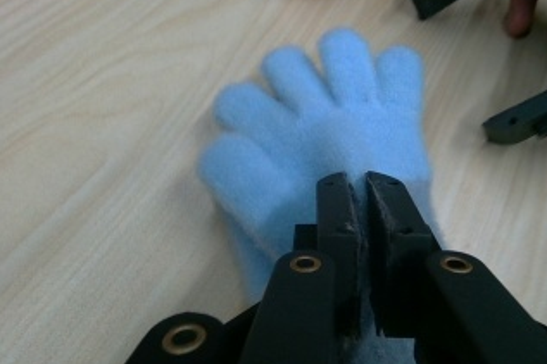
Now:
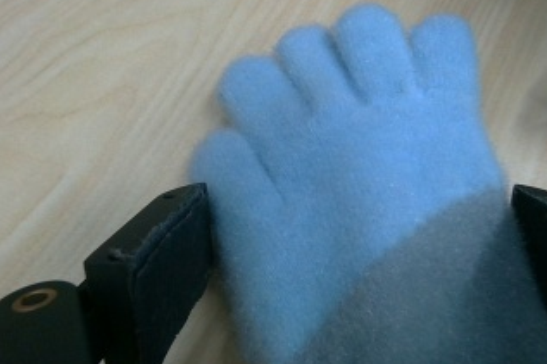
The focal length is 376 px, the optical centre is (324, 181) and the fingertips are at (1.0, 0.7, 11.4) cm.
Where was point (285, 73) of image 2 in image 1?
[271, 92]
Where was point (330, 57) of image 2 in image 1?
[313, 72]
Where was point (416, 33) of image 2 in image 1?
[381, 58]
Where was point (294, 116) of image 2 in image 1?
[284, 121]
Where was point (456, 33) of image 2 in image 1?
[410, 63]
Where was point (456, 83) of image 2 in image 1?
[406, 100]
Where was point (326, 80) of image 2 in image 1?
[308, 90]
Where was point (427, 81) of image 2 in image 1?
[385, 96]
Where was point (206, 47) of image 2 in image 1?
[218, 72]
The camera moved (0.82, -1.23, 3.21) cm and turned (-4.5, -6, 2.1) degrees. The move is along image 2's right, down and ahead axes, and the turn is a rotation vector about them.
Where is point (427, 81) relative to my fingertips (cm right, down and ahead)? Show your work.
Same point in image 1: (385, 96)
Lens distortion: too large to triangulate
Depth ≈ 9.2 cm
Right of the camera = (x − centre x) × depth ÷ focal length = (427 − 324) × 9.2 ÷ 376 = 2.5 cm
Down from the camera = (y − centre y) × depth ÷ focal length = (81 − 181) × 9.2 ÷ 376 = -2.4 cm
Offset = (right, down, depth) − fingertips = (2.5, -2.4, 9.2) − (1.0, 0.7, 11.4) = (1.5, -3.1, -2.2) cm
Would closing now pinch that exact spot? no
